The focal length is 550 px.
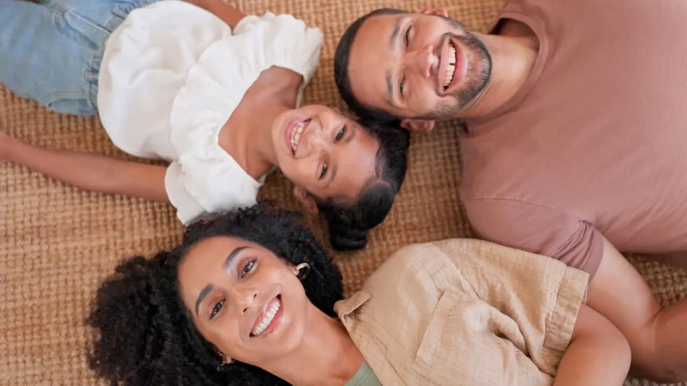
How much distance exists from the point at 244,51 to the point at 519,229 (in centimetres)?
64

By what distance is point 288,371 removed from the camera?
985mm

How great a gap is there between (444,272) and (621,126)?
0.40 metres

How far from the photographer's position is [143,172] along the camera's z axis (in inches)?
44.4

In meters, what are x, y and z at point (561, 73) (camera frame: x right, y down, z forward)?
(0.40, -0.22, 1.01)

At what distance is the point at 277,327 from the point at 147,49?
0.64m

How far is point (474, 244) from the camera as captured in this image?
40.9 inches

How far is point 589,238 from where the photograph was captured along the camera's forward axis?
1008 millimetres

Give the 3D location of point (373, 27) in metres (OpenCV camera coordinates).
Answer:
(0.06, -0.31, 1.03)

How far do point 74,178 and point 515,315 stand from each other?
36.1 inches

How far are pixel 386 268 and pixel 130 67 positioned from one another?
0.65m

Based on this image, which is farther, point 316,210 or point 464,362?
point 316,210

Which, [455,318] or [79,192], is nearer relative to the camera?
[455,318]

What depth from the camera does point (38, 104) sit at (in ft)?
4.07

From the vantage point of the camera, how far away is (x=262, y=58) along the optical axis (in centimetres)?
113

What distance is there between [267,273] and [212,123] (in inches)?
14.2

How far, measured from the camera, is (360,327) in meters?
1.00

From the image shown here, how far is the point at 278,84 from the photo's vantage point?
1176mm

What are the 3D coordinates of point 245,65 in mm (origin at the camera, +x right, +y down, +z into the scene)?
(-201, -262, 1125)

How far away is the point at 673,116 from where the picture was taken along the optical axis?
0.95m
